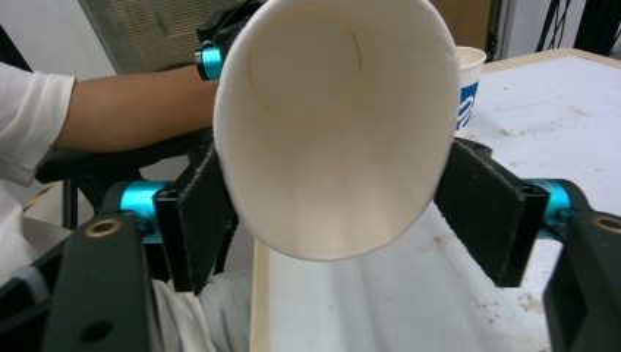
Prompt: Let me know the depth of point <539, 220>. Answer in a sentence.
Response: In camera coordinates, point <539, 220> has a depth of 7.1 cm.

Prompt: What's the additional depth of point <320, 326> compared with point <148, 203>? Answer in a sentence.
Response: Along the optical axis, point <320, 326> is offset behind point <148, 203> by 13.8 cm.

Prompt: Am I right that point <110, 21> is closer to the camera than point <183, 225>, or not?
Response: no

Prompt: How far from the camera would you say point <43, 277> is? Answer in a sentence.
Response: Along the camera's viewing axis, point <43, 277> is 6.6 cm out.

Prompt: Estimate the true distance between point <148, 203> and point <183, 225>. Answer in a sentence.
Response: Point <148, 203> and point <183, 225> are 1.5 cm apart.

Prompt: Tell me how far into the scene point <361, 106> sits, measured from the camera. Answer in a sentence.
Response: The distance between the lens and point <361, 106> is 15.0 cm.

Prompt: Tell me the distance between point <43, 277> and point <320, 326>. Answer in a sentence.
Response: The distance of point <43, 277> from point <320, 326> is about 18.3 cm.

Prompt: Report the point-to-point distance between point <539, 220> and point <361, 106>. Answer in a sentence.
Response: A string stretched from point <539, 220> to point <361, 106> would measure 9.4 cm.

